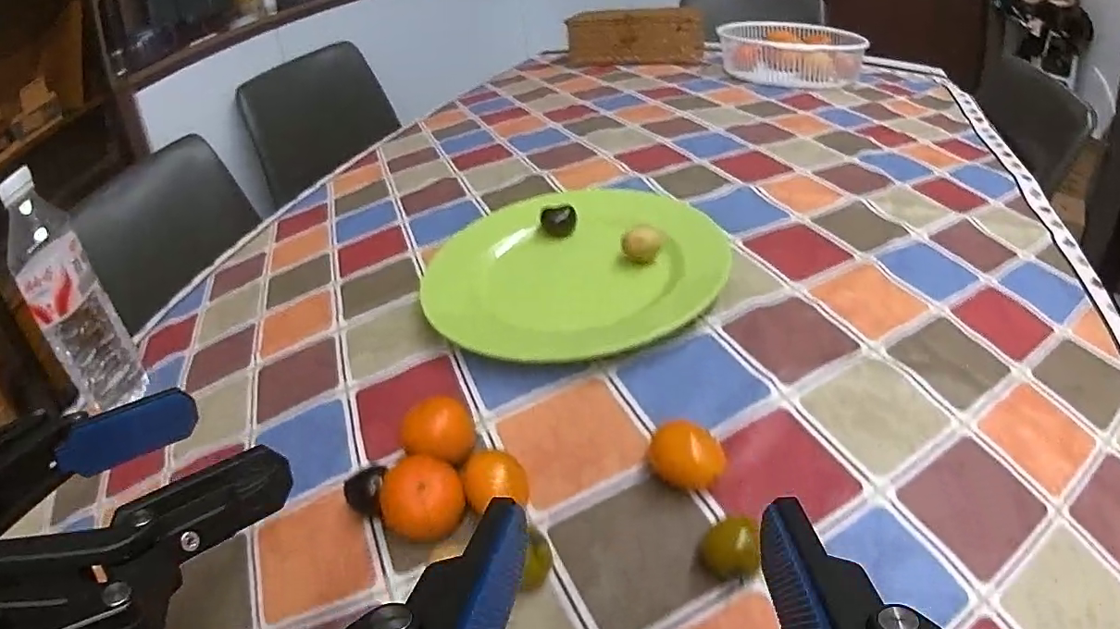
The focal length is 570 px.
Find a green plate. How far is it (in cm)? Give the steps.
Position in the image: (514, 292)
Edge pixels: (420, 290), (730, 262)
Size in the image = √((730 − 420)² + (290 − 262)²) = 311 px
Physical size ≈ 21.6 cm
Distance = focal length × physical size ÷ size in the image = 570 × 21.6 ÷ 311 = 39.6 cm
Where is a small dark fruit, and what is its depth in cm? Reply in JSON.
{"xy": [560, 217], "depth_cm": 43.6}
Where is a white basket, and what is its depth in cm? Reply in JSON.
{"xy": [755, 58], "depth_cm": 82.5}
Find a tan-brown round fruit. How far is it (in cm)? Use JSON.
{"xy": [642, 242], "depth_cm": 39.6}
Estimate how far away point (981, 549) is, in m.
0.225
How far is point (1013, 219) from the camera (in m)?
0.465
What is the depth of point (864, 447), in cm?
27.9
